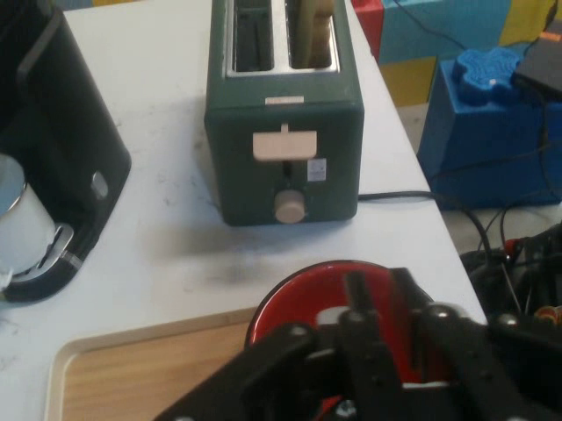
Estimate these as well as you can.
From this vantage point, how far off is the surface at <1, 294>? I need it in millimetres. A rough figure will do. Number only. 495
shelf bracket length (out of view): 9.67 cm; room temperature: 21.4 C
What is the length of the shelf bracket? The shelf bracket is 9.67 cm long.
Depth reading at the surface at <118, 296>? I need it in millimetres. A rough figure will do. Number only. 492
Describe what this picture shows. A black gripper reaches over a red item on a white table, with a green toaster, a wooden tray and a black appliance nearby.
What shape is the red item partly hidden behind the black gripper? It is round.
